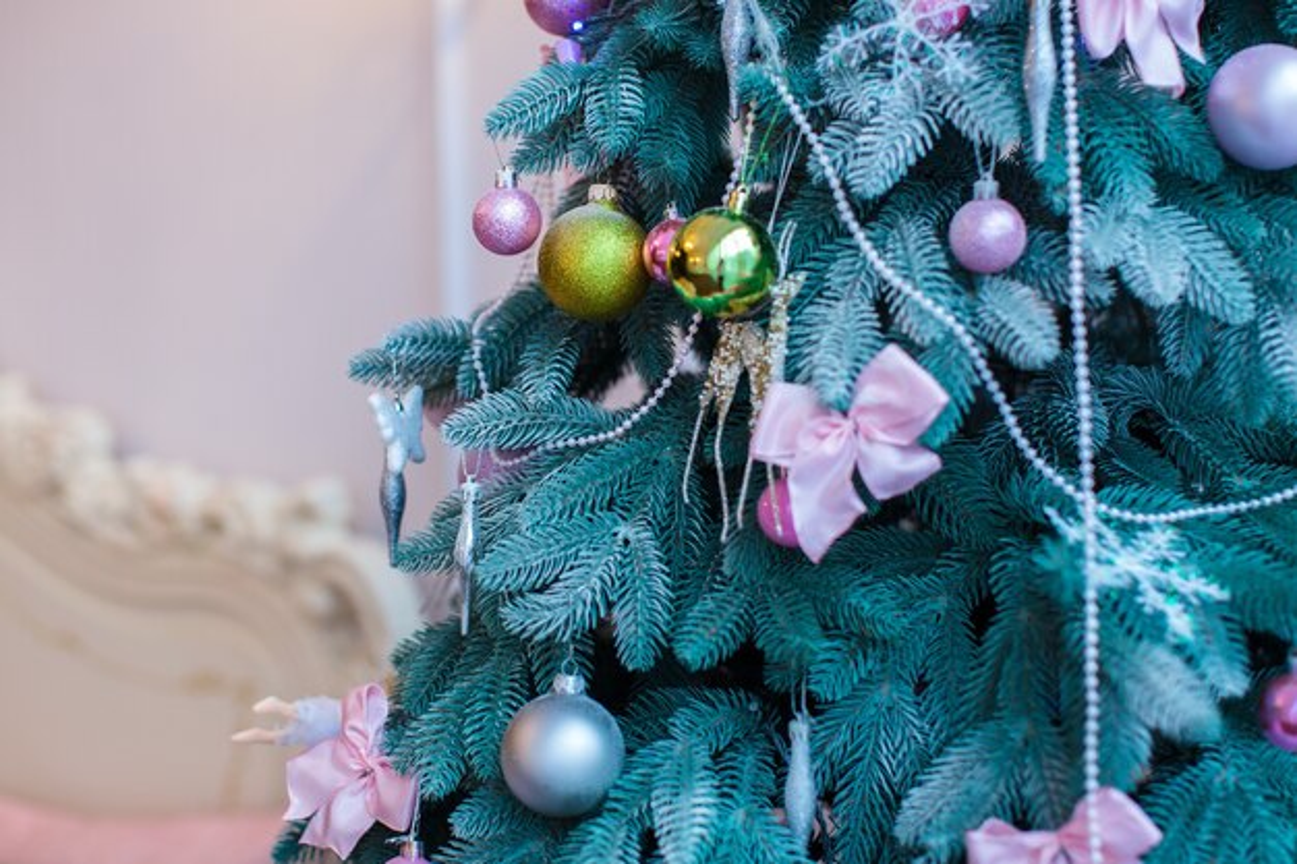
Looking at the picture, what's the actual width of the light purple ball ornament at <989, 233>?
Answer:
4.0 centimetres
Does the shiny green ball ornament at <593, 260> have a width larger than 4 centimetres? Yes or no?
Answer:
yes
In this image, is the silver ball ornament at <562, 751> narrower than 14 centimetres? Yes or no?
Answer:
yes
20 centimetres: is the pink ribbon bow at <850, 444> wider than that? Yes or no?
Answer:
no
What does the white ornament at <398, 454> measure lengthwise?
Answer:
10.8 centimetres
